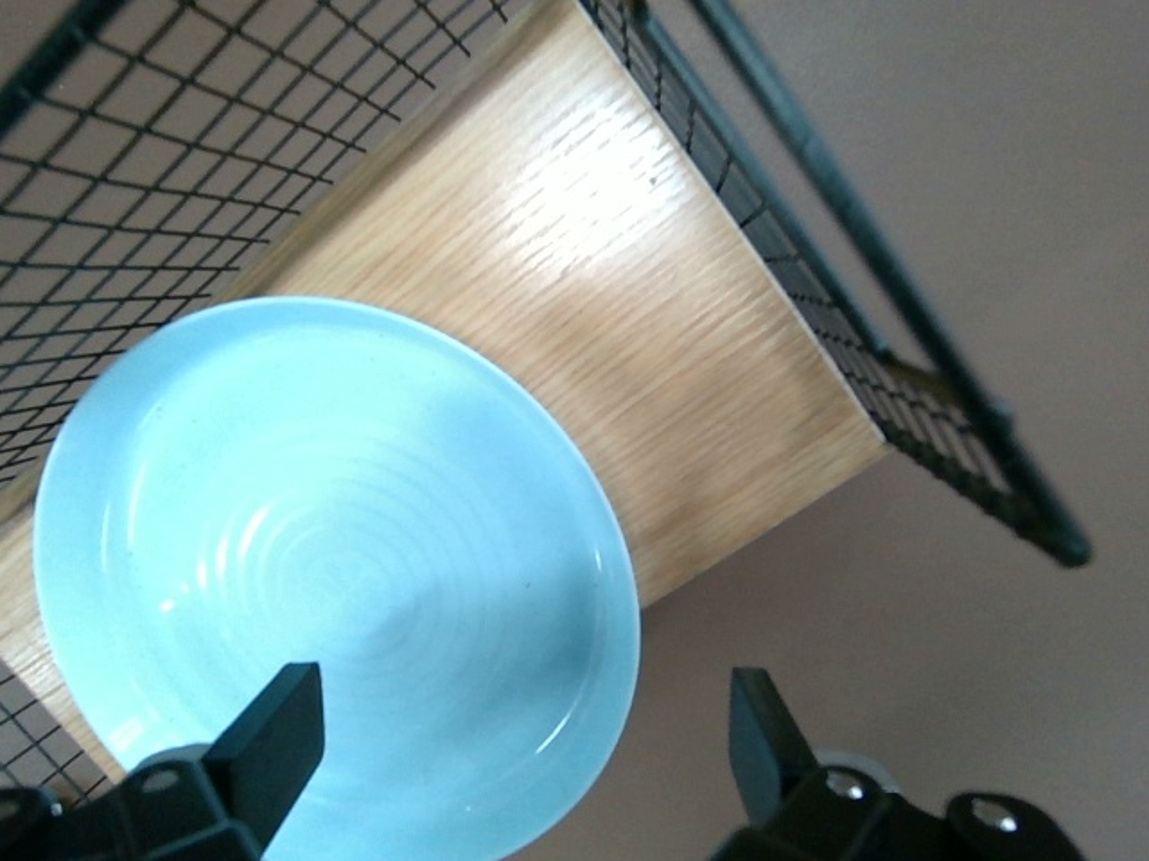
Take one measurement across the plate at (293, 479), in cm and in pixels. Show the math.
Physical size ≈ 18.0 cm
Edges: (36, 579), (632, 579)
Apparent size = 632 - 36 = 596 px
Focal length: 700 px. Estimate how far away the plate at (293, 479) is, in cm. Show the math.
Distance = focal length * physical size / apparent size = 700 * 18.0 / 596 = 21.1 cm
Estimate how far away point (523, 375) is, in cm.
19.9
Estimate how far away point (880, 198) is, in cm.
32.0
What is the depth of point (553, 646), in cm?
21.1
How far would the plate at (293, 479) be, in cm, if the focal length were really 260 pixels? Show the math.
Distance = focal length * physical size / apparent size = 260 * 18.0 / 596 = 7.9 cm
